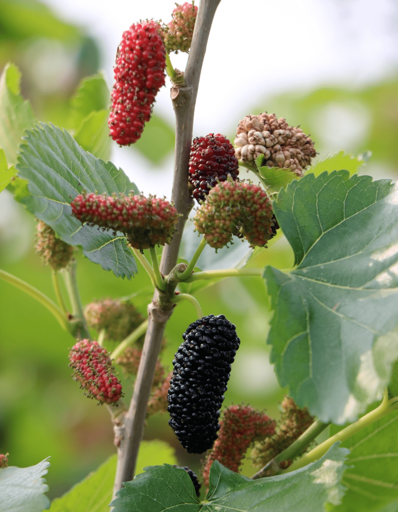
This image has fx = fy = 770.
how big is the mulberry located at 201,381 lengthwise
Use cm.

It comes to about 3.0 centimeters.

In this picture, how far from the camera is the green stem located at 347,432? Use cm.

Around 17.1 centimeters.

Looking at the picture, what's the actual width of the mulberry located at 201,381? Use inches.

Probably around 0.5 inches.

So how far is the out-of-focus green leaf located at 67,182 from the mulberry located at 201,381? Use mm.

The distance is about 51 millimeters.

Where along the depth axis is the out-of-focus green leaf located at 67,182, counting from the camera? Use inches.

It's 6.4 inches away.

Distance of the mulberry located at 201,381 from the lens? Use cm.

It's roughly 16.1 centimeters from the lens.

